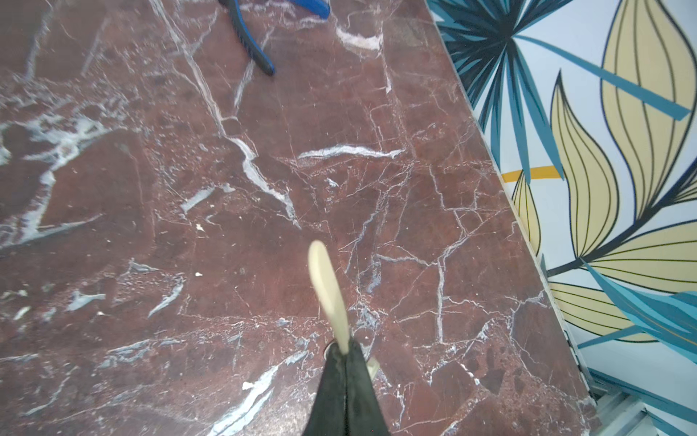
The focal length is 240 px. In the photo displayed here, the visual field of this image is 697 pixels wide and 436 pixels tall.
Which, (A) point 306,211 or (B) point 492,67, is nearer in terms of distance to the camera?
(A) point 306,211

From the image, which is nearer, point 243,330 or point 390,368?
point 243,330

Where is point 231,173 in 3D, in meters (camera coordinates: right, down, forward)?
(-0.113, -0.039, 0.250)

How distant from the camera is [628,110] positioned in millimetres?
247

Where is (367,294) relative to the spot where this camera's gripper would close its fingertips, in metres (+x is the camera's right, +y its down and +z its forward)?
(0.025, 0.027, 0.161)

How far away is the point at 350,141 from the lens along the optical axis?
29.0 centimetres

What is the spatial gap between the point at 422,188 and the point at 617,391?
36.0 centimetres

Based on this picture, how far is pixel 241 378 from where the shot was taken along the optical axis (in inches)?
8.45

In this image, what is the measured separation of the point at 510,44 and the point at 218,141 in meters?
0.393

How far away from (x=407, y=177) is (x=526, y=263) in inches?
7.30

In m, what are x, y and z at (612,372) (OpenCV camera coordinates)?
(0.361, 0.198, 0.327)

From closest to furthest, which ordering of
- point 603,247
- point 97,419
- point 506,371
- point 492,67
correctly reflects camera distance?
1. point 97,419
2. point 506,371
3. point 603,247
4. point 492,67

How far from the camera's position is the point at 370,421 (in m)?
0.060

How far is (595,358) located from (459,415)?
250mm

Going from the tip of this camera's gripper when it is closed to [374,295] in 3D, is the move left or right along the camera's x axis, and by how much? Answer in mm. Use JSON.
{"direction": "right", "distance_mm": 33}

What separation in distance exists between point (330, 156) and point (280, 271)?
12.8 cm

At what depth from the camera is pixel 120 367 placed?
0.197 meters

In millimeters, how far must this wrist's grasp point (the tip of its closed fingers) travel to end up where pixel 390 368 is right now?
183

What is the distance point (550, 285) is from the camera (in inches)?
14.60

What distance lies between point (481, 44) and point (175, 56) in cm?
41.1

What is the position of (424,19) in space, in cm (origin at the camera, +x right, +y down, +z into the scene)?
(12.1, -26.8, 36.2)

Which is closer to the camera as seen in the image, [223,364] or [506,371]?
[223,364]

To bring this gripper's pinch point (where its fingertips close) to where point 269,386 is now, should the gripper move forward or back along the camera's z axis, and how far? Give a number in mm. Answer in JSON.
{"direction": "forward", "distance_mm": 123}

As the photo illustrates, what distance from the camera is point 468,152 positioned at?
0.328m

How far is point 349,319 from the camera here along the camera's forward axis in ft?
0.807

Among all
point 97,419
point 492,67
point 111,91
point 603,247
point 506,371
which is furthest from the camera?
point 492,67

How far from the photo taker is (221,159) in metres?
0.250
